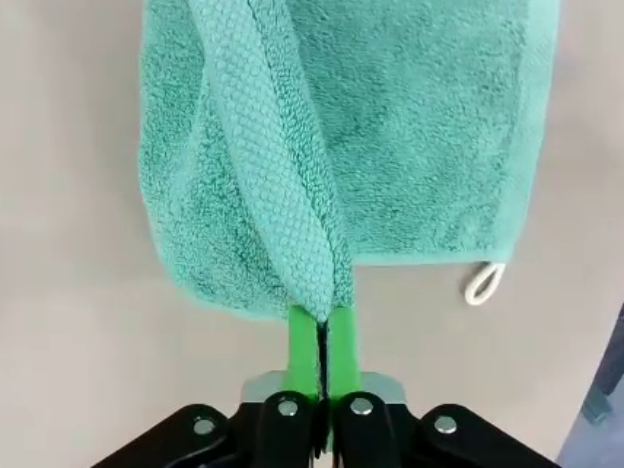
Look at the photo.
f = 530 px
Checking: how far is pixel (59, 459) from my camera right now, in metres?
0.332 m, roughly.
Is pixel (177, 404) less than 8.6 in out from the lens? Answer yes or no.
No.
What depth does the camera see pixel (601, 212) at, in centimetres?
About 29.4 cm.
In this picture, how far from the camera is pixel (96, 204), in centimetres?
Maybe 25.0 cm.
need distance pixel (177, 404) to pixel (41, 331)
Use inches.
It comes to 3.8 in.
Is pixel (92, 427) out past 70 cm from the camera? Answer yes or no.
No.
